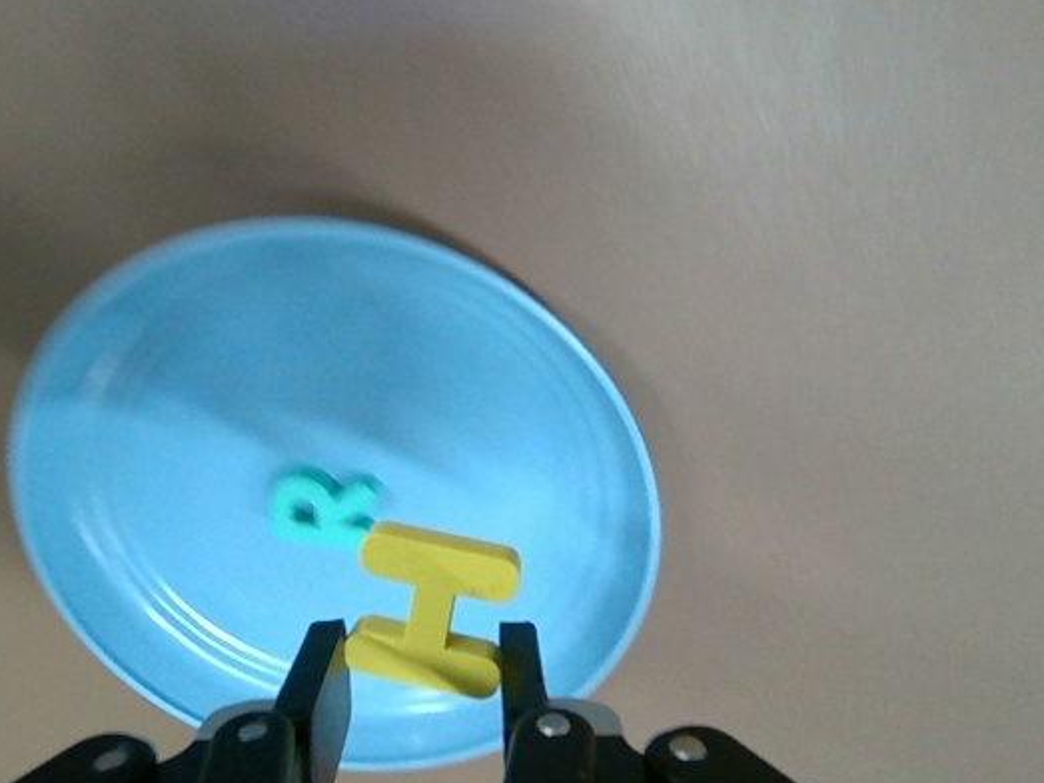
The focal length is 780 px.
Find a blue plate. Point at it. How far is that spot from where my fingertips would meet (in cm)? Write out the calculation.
Where the fingertips would meet: at (422, 660), depth: about 16.4 cm
Blue plate: at (254, 354), depth: about 23.2 cm
Forward = object depth - fingertip depth = 23.2 - 16.4 = 6.8 cm
Right of the fingertips: about -5.5 cm
Down from the fingertips: about -6.7 cm
Total distance = sqrt(forward^2 + right^2 + down^2) = sqrt(6.8^2 + (-5.5)^2 + (-6.7)^2) = 11.0 cm
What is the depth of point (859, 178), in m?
0.207
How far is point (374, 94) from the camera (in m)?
0.205
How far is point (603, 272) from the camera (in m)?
0.221
